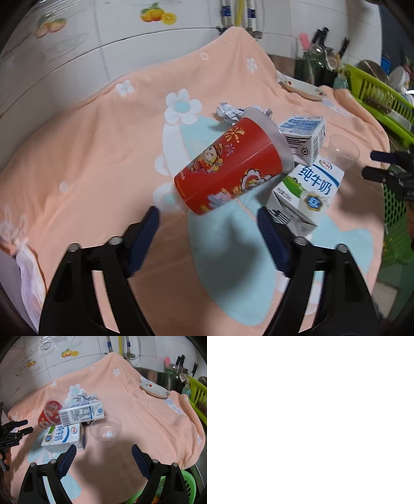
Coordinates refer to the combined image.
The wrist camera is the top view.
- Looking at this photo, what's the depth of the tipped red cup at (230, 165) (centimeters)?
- roughly 14.8 cm
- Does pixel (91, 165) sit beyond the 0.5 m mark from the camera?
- no
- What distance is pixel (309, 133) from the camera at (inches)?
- roughly 6.2 in
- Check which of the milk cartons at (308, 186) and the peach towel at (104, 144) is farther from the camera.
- the peach towel
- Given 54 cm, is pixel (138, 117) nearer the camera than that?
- yes
